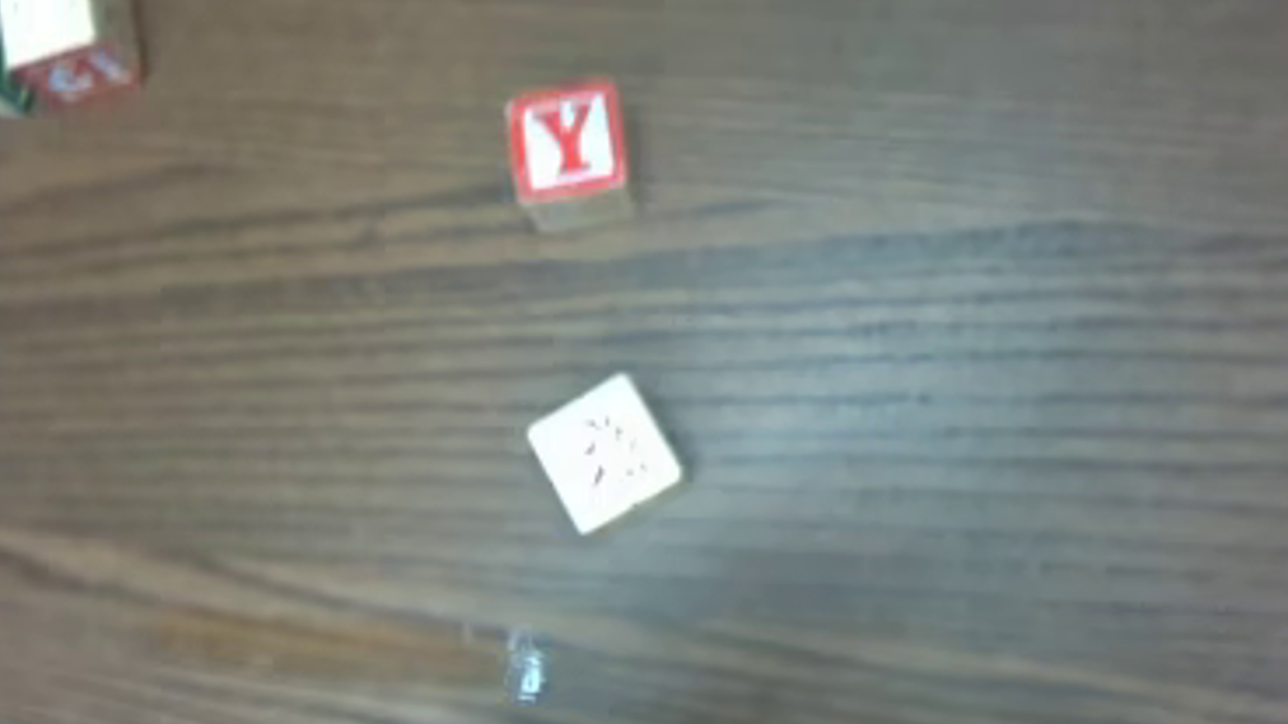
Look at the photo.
Q: Relative to the photo, should the red-edged cube at (565, 124) be pushed down or up so it arrives at the cream cube at (596, 442)?
A: down
Q: Based on the image, is the cream cube at (596, 442) less than 5 cm across? (yes/no)
A: Yes
